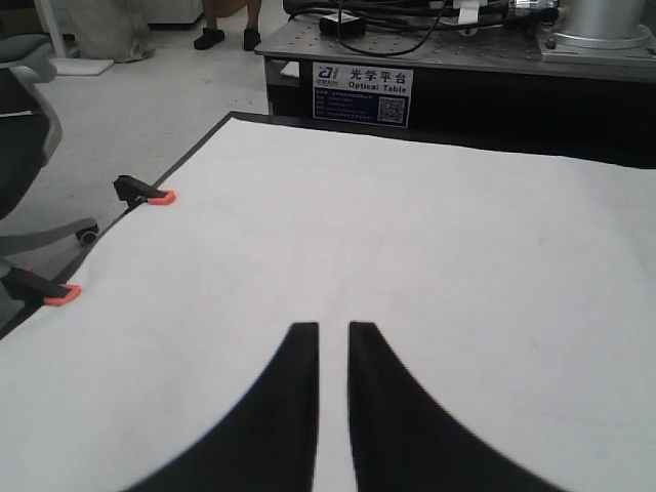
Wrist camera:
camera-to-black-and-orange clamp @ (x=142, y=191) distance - 17.2 in
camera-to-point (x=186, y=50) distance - 109.2 in
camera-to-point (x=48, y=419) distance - 10.2 in
